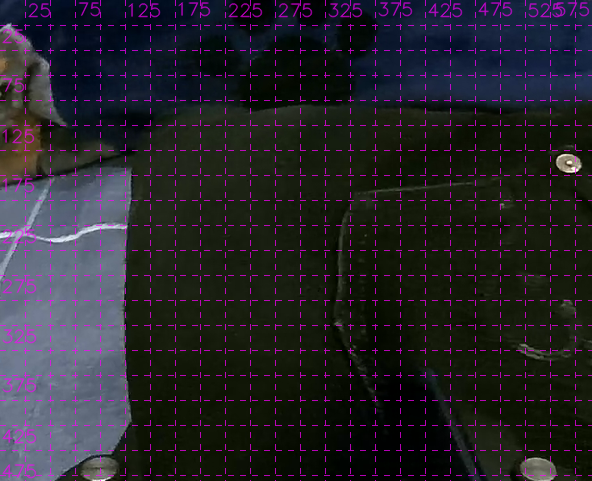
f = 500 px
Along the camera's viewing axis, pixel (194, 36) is 20 cm out.
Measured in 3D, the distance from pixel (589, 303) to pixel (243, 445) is 11 cm.
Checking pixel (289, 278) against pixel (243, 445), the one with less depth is pixel (243, 445).
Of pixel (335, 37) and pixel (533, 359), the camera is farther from pixel (335, 37).
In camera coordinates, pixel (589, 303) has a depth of 13 cm.
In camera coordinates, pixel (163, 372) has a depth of 11 cm.
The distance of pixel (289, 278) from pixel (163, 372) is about 4 cm.
